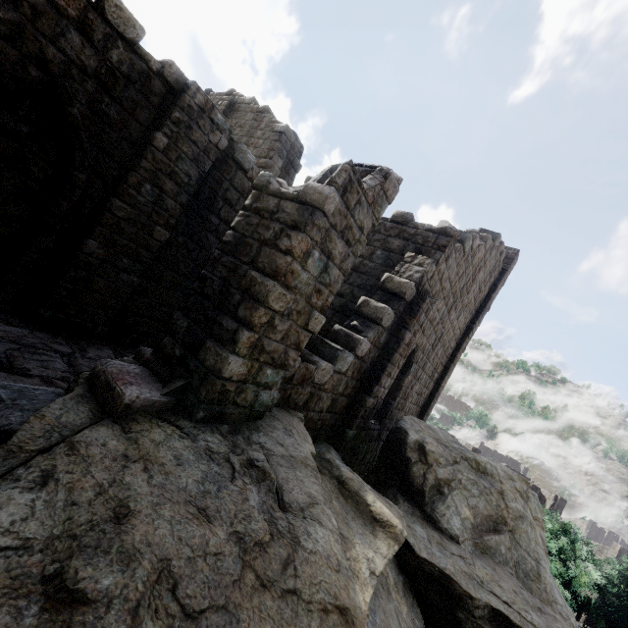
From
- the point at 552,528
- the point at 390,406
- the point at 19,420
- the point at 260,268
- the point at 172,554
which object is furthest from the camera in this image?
the point at 552,528

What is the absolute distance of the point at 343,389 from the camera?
739 centimetres

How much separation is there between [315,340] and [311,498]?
12.2ft

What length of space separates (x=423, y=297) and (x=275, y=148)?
10.1 metres

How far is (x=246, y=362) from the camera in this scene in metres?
3.88

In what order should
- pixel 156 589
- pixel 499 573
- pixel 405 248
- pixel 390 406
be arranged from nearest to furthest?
pixel 156 589, pixel 499 573, pixel 405 248, pixel 390 406

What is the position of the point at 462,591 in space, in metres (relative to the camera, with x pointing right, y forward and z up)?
(2.60, 5.50, -4.86)

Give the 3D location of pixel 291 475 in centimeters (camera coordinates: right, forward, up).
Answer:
(-26, 363, -186)

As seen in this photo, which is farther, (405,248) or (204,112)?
(405,248)

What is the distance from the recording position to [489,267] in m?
14.3

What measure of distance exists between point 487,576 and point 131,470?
7.43 m

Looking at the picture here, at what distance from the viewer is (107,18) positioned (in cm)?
556

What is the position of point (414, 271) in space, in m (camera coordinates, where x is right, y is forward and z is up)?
(2.67, 8.32, 1.13)

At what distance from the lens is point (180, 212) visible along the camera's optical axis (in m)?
7.55

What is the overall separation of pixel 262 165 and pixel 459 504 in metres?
14.1

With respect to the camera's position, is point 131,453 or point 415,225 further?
point 415,225

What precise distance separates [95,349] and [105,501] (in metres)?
5.68

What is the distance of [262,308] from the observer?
12.2ft

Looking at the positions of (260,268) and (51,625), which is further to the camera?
(260,268)

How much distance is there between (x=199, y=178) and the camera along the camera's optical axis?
7566 mm

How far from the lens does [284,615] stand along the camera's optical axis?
2.09 metres

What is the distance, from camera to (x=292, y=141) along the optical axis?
48.1 ft

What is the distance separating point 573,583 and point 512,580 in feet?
103
